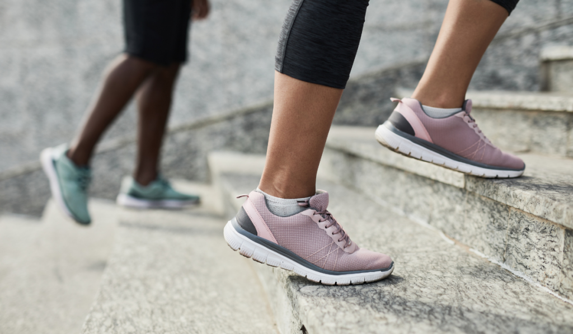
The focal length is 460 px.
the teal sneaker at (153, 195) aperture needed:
4.2 inches.
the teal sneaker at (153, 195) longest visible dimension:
10.5 inches.
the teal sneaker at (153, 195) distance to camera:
60.0 inches.
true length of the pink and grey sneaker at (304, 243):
10.3 inches.
